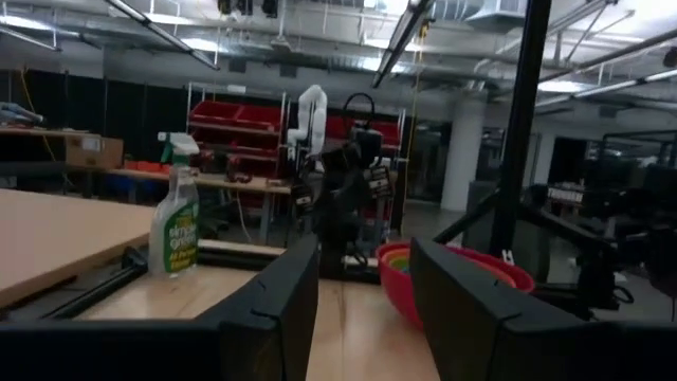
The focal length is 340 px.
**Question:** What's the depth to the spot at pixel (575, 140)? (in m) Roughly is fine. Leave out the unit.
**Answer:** 4.90

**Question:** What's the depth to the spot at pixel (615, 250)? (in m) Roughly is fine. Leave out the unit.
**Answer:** 0.70

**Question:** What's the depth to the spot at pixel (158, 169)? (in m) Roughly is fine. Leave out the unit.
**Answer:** 2.74

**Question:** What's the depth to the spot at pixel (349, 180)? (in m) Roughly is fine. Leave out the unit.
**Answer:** 0.57

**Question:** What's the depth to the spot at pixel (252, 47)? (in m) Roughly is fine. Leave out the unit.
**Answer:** 4.51

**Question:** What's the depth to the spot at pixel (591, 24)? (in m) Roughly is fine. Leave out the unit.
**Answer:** 3.27

